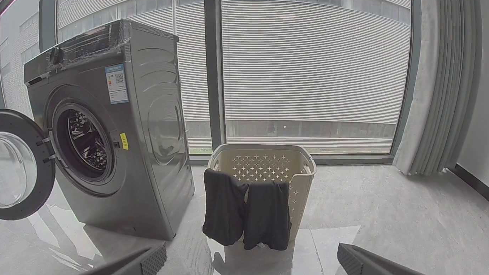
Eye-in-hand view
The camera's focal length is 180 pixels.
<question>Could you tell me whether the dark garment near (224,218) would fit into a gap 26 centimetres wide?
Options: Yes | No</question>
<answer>Yes</answer>
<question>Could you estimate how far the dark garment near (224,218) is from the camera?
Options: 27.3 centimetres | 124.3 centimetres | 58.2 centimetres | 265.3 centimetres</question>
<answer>58.2 centimetres</answer>
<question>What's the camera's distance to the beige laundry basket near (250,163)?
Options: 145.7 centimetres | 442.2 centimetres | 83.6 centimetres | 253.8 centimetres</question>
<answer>83.6 centimetres</answer>
